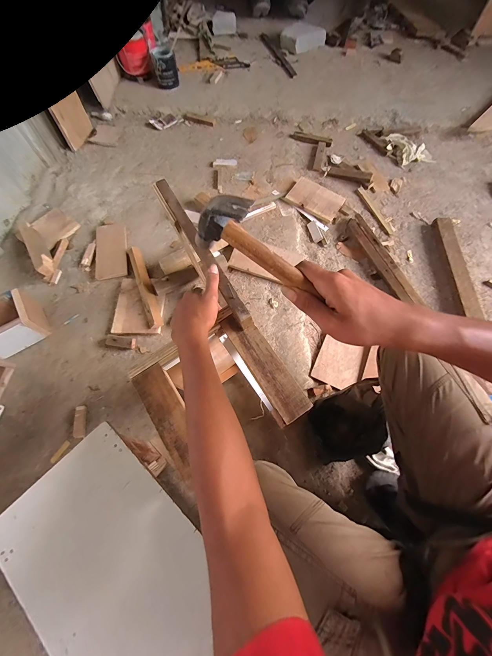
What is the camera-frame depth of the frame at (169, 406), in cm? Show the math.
Edges: (156, 430), (276, 353)
Physical size across the view ≈ 22.7 cm
Size in pixels = sqrt((276 - 156)^2 + (430 - 353)^2) = 143 px
Focal length ≈ 280 px
Depth = focal length * physical size / size in pixels = 280 * 22.7 / 143 = 44.4 cm
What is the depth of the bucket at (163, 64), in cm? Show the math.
Edges: (159, 45), (171, 90)
Physical size across the view ≈ 21.6 cm
Size in pixels = sqrt((171 - 159)^2 + (90 - 45)^2) = 47 px
Depth = focal length * physical size / size in pixels = 280 * 21.6 / 47 = 128.7 cm
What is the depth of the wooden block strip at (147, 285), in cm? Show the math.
Edges: (134, 247), (159, 332)
Physical size across the view ≈ 29.0 cm
Size in pixels = sqrt((159 - 134)^2 + (332 - 247)^2) = 89 px
Depth = focal length * physical size / size in pixels = 280 * 29.0 / 89 = 91.2 cm
